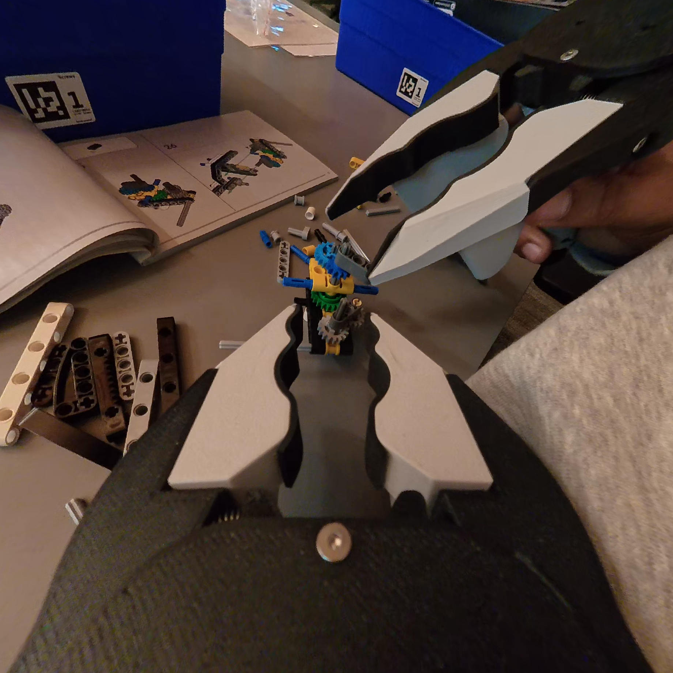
how much further back is the spot at pixel 611,95 compared to the spot at pixel 138,470 1.6 inches
Check whether the distance from the camera to the spot at pixel 230,494 exceeds 4 inches. Write 1 for yes and 0 for no. 0
Am I right that the spot at pixel 349,237 is closer to the camera than the spot at pixel 468,127, or not? Write 1 for yes and 0 for no. 0
Say the depth of the spot at pixel 2,220. 5.9 inches
From where this photo was taken, how far away is the spot at pixel 669,2? 4.3 inches
What's the spatial distance between the spot at pixel 230,494 and the spot at pixel 349,237? 8.5 inches
